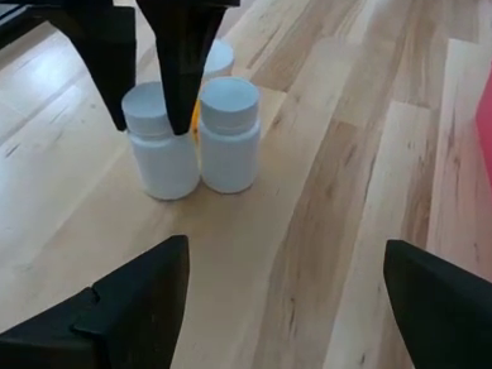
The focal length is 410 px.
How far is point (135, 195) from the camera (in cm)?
28.0
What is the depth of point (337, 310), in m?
0.232
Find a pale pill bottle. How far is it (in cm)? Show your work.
Location: (165, 152)
Edges: (145, 84), (178, 198)
Size in pixels = √((178 - 145)² + (198 - 84)²) = 119 px
Real size ≈ 7.7 cm
Depth = focal length · real size / size in pixels = 410 · 7.7 / 119 = 26.5 cm
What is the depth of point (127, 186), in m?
0.285
